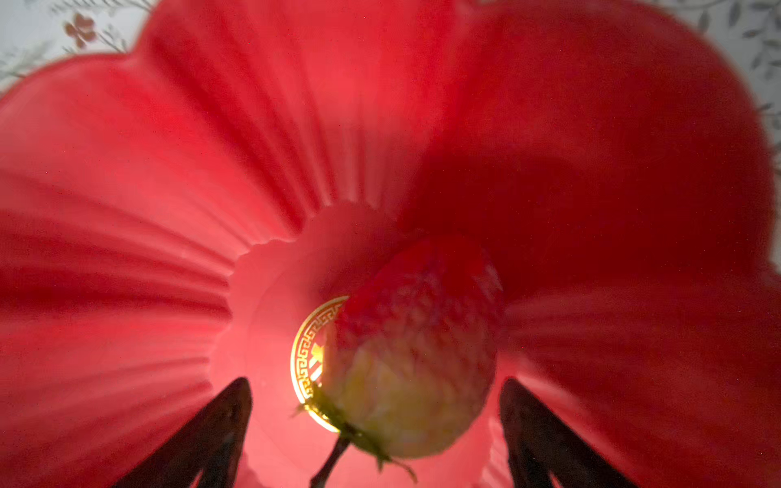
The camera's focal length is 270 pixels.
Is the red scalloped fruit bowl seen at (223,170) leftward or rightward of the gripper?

left

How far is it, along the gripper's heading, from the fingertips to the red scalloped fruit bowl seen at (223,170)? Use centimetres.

3.7

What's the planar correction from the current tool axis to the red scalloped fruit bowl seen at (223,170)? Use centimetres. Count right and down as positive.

[-5.4, -6.3]

